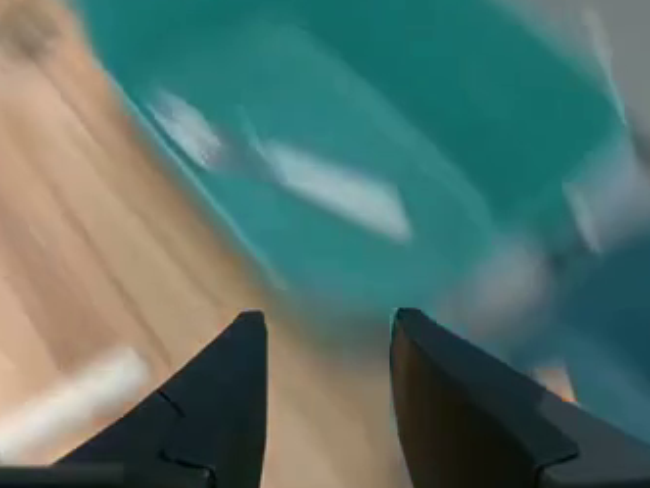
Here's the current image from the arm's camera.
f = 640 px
Say the depth of pixel (605, 20). Tell me briefly. Answer: Somewhere near 177.0 centimetres.
what's the real distance pixel (380, 0) to pixel (341, 414)
Tell me briefly. Answer: About 25.0 centimetres.
Kindly provide the distance between pixel (277, 149) and pixel (0, 4). Tell me briefly. Answer: approx 24.2 centimetres
I want the one farther from the camera, pixel (0, 4) or pixel (419, 26). Answer in a sentence. Answer: Pixel (0, 4) is the farther one.
Is pixel (341, 414) in front of pixel (277, 149), as seen from the camera? Reply YES or NO. Answer: YES.
